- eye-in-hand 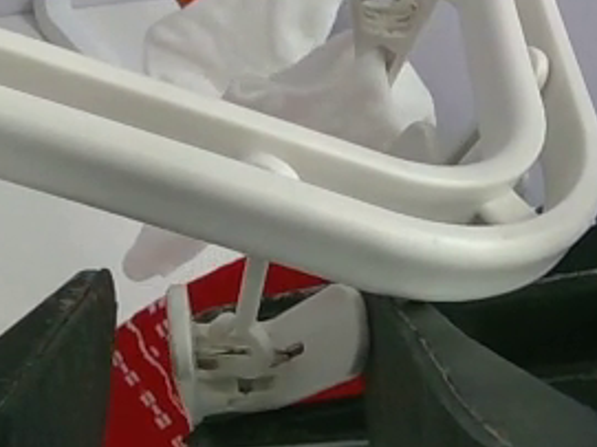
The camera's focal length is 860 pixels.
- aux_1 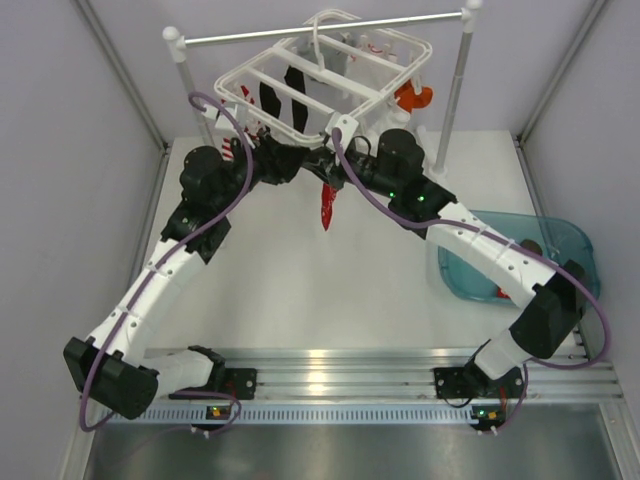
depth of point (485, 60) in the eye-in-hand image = 16.5 centimeters
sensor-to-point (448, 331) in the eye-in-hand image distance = 11.3 centimeters
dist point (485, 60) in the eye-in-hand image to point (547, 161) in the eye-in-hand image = 2.6 centimeters
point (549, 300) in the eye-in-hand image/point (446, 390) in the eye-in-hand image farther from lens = point (549, 300) in the eye-in-hand image
